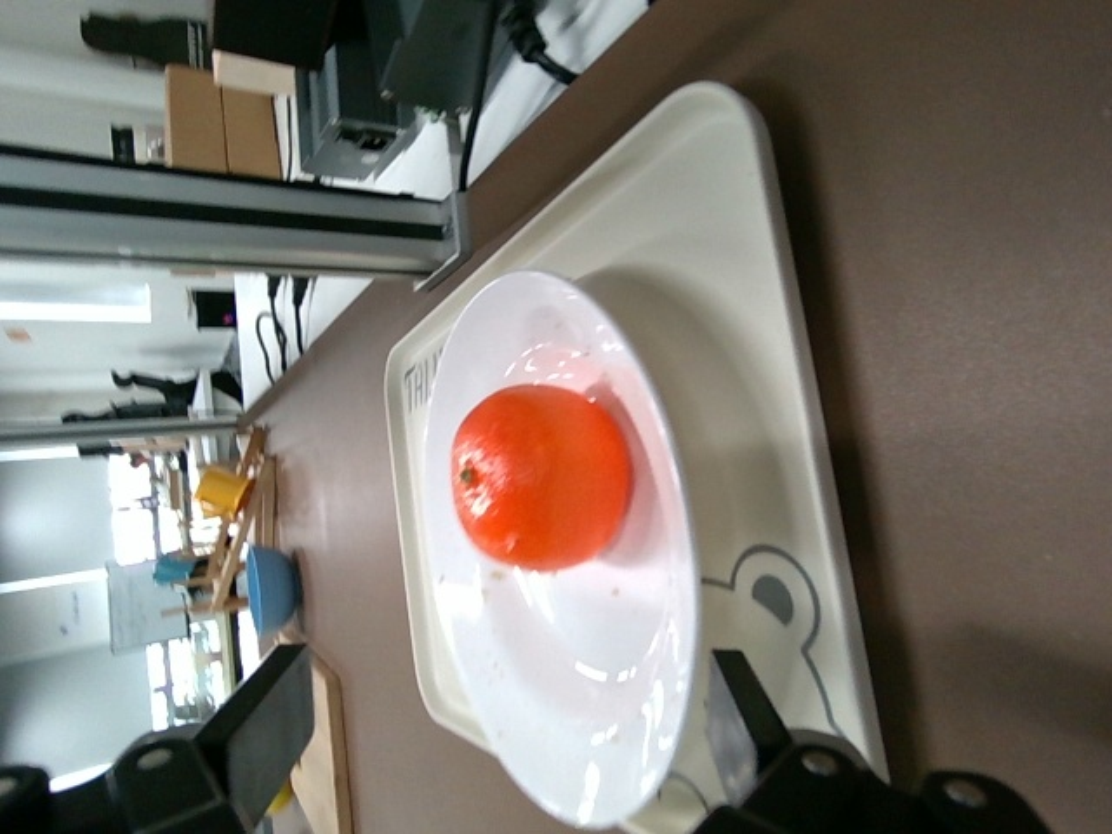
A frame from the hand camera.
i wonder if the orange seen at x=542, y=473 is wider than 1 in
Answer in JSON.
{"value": true}
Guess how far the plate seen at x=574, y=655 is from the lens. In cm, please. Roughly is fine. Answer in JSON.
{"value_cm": 31}
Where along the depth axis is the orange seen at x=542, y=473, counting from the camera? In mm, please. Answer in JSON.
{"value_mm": 246}
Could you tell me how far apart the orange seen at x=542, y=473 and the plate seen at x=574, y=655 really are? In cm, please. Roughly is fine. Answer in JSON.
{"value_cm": 11}
